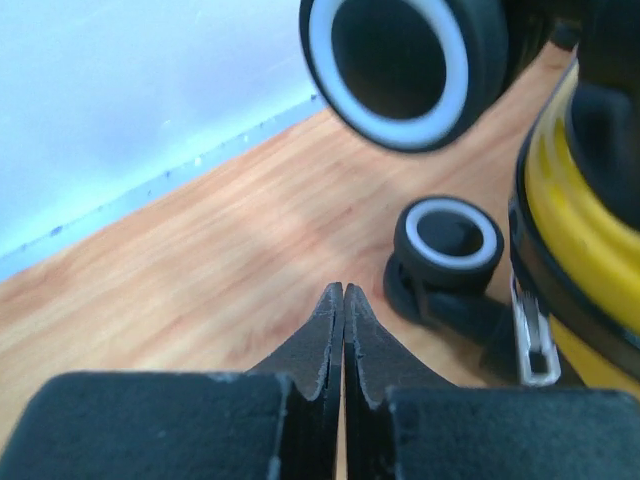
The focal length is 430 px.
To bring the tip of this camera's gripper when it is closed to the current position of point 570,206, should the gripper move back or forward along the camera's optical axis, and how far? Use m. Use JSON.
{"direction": "back", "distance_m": 0.026}

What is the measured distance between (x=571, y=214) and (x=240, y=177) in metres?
0.228

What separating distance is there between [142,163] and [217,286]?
12.3 cm

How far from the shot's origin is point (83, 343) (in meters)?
0.238

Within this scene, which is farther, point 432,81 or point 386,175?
point 386,175

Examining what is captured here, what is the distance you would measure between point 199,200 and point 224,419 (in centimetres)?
27.7

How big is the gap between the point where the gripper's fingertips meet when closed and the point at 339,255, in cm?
11.5

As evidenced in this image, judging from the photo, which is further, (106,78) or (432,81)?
(106,78)

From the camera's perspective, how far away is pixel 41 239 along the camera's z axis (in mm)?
297

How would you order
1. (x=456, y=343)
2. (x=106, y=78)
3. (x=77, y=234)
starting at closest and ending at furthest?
(x=456, y=343)
(x=106, y=78)
(x=77, y=234)

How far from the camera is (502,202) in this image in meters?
0.283

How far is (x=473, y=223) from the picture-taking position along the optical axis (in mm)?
231

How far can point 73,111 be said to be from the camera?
26.3 cm

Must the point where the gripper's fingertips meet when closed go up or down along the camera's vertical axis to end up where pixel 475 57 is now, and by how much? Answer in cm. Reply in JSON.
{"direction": "up", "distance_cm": 6.3}

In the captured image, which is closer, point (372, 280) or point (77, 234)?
point (372, 280)

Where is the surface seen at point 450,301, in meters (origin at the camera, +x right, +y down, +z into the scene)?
(0.066, 0.031, 0.216)

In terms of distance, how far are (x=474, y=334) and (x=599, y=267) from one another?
10.1cm

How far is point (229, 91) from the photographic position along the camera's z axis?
0.325 metres

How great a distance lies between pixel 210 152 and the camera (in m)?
0.344

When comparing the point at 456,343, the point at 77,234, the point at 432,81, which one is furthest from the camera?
the point at 77,234

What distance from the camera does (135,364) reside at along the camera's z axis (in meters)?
0.229

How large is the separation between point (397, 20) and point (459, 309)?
14.6cm

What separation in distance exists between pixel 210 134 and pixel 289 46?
9.1cm

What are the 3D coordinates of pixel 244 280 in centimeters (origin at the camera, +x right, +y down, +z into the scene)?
(-4.4, 2.4, 25.7)

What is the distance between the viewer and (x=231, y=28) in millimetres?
295

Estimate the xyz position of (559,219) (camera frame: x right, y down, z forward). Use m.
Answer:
(0.073, -0.006, 0.126)

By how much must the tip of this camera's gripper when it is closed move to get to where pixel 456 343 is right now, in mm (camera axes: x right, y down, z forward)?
(65, 37, 78)
